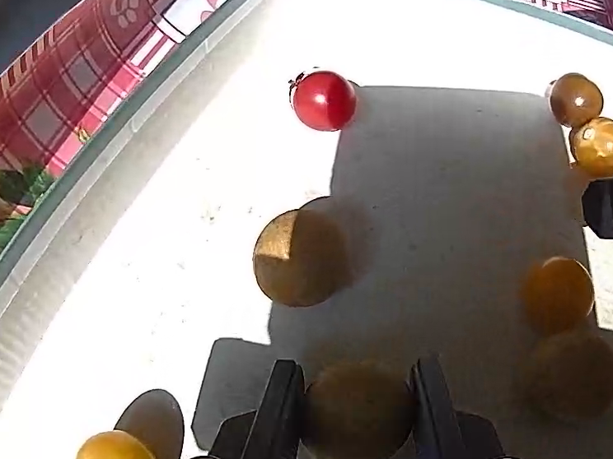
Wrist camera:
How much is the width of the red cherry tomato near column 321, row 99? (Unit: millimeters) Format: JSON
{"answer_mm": 23}
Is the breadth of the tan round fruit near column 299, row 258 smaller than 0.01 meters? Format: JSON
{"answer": false}
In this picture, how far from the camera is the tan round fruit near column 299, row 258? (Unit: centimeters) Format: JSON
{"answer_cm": 12.9}
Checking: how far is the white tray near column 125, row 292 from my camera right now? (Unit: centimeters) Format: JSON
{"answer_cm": 14.4}
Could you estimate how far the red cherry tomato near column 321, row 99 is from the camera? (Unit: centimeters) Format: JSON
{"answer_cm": 17.0}
